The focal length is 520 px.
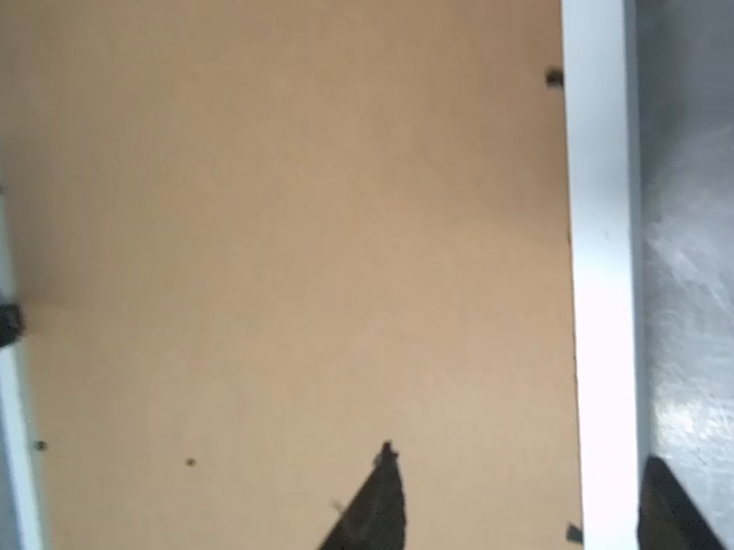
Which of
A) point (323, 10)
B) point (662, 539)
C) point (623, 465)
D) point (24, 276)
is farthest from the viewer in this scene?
point (24, 276)

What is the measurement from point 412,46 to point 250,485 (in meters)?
0.208

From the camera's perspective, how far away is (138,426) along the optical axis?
1.076ft

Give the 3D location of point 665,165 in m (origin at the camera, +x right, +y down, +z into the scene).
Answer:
(0.095, -0.032, 0.145)

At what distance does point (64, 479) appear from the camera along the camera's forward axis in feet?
1.276

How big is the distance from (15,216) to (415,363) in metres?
0.267

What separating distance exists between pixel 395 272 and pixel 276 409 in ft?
0.307

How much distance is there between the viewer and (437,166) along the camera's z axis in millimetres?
182

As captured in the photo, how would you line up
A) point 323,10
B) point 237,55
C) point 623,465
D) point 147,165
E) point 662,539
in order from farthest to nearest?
1. point 147,165
2. point 237,55
3. point 323,10
4. point 623,465
5. point 662,539

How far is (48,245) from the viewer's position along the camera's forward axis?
0.343 metres

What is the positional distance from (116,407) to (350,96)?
224 millimetres

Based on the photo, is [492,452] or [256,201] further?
[256,201]

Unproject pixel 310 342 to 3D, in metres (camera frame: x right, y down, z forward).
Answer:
(-0.020, 0.025, 0.238)

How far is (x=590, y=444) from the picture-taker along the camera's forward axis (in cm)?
17.4

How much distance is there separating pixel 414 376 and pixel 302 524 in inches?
3.96

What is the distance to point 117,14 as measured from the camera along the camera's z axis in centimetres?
26.2

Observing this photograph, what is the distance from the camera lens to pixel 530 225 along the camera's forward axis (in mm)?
169

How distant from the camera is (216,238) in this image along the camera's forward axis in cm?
25.7

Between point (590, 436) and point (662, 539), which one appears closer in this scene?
point (662, 539)

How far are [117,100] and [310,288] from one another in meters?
0.133

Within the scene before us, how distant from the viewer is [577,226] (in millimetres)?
158

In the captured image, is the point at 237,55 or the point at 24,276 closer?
the point at 237,55

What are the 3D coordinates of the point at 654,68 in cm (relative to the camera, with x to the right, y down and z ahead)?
(8.9, -6.0, 13.9)
